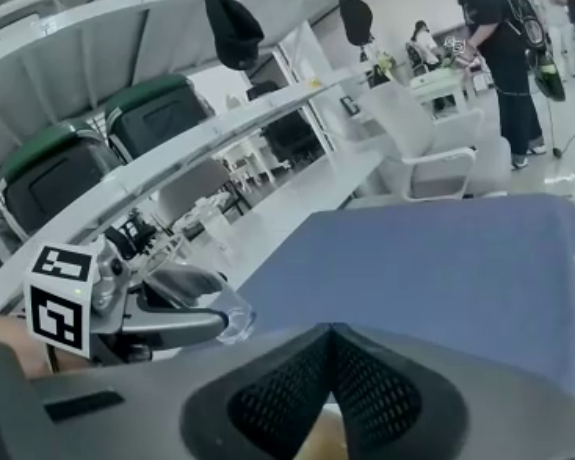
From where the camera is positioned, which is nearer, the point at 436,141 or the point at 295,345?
the point at 295,345

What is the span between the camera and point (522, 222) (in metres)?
0.243

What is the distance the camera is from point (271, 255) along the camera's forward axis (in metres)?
0.643

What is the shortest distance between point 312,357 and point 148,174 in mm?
529

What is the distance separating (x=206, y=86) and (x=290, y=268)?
3.552 meters

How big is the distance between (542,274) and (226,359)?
334 mm

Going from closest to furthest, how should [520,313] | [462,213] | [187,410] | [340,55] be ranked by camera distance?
[187,410] < [520,313] < [462,213] < [340,55]

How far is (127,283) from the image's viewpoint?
23.1 centimetres

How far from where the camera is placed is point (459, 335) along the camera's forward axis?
20.9cm

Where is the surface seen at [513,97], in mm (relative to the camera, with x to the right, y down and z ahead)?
(1388, -840, 920)

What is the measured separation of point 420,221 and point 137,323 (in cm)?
44.9

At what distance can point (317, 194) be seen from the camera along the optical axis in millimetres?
936

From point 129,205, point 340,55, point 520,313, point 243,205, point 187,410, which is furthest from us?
point 340,55

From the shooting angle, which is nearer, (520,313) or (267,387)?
(267,387)

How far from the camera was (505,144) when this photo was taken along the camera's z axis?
2.447 ft

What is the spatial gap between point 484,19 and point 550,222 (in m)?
1.484

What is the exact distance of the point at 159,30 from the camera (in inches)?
24.05

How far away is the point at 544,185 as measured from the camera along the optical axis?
85.4 centimetres

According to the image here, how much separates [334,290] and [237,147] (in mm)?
3561

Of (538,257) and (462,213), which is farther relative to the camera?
(462,213)

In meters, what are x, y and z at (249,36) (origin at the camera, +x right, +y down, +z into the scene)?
(-0.128, -0.523, 0.538)

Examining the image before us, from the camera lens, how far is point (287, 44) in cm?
129.6

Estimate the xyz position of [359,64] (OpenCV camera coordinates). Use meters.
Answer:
(0.313, -0.790, 0.929)
